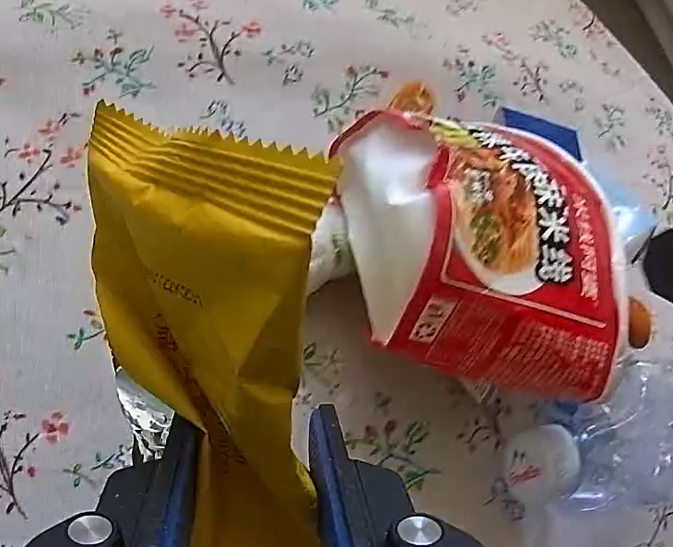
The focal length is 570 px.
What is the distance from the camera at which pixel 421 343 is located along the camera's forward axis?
176 mm

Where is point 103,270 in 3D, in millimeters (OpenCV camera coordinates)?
(-46, -1, 105)

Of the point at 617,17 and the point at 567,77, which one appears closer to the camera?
the point at 567,77

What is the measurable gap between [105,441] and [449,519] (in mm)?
141

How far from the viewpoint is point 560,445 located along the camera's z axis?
204mm

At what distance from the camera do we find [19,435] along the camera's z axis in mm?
180

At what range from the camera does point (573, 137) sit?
0.311 m

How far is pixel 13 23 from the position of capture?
0.245m

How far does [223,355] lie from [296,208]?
27 millimetres

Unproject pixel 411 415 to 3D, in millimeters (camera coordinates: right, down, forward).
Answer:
(32, 59, 232)

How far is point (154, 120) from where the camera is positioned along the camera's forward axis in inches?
9.89

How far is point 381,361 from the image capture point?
0.238 m

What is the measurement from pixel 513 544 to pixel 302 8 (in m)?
0.294

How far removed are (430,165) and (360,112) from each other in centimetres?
12.3

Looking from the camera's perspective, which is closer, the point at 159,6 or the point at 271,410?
the point at 271,410

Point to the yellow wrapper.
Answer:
[209, 310]

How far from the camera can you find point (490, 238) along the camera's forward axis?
0.560 feet

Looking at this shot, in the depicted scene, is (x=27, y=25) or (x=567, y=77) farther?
(x=567, y=77)
